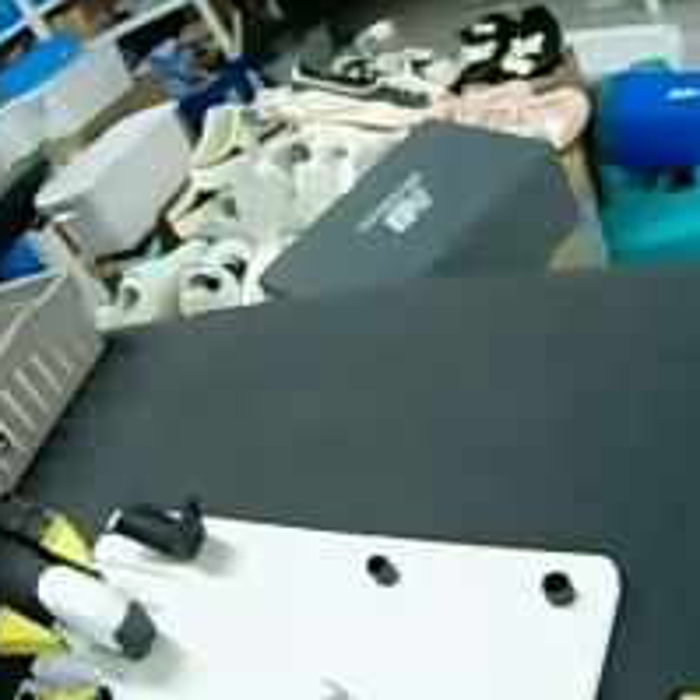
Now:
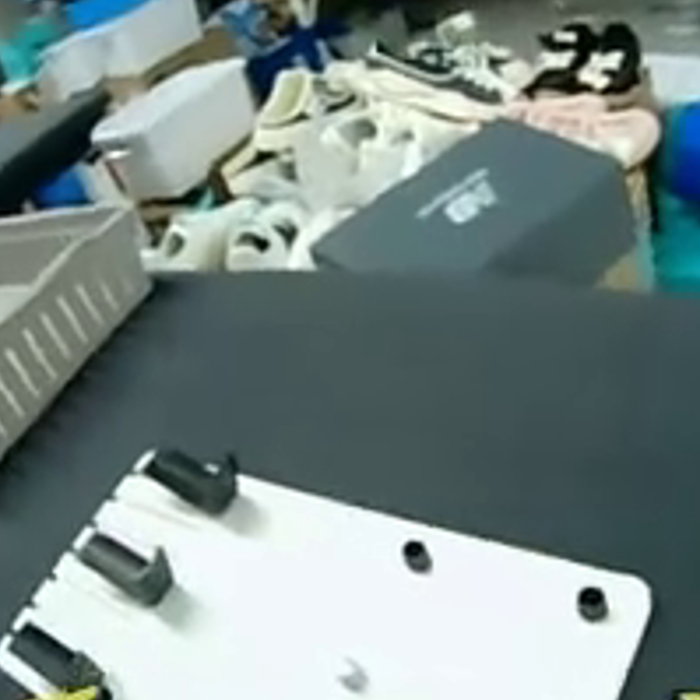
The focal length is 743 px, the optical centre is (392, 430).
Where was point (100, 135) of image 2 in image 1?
[44, 200]
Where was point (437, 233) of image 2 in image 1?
[380, 245]
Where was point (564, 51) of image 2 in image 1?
[485, 42]
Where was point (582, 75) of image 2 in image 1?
[505, 64]
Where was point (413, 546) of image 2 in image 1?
[376, 561]
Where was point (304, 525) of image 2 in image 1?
[272, 557]
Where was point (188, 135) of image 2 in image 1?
[130, 186]
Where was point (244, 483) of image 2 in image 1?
[210, 525]
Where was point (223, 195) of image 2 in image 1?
[171, 240]
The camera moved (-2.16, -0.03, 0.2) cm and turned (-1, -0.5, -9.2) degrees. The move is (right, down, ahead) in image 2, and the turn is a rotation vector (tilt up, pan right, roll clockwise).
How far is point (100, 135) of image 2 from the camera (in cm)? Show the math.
Same point in image 1: (44, 200)
Lens distortion: too large to triangulate
Depth ≈ 164.0 cm
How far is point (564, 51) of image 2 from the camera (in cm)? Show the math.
Same point in image 1: (485, 42)
Lens distortion: too large to triangulate
Depth ≈ 122.0 cm
